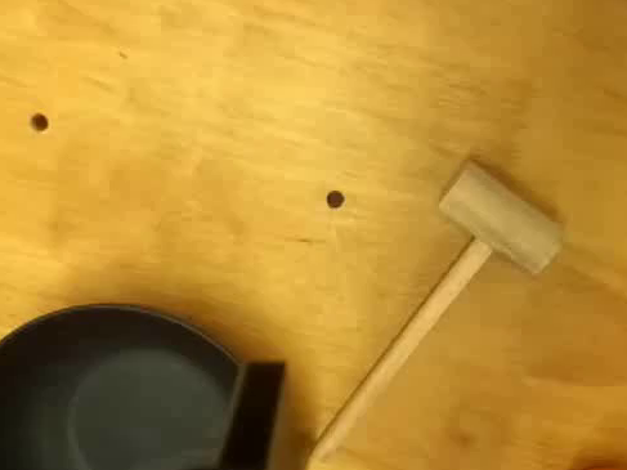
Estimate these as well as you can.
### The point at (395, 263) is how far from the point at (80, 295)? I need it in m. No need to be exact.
0.17 metres

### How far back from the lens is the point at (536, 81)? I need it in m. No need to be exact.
0.48 metres

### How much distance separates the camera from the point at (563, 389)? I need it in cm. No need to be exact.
50 centimetres

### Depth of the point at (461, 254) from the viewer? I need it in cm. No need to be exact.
49 centimetres

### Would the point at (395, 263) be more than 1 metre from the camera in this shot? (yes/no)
No

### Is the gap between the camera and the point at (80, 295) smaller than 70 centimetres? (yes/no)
Yes

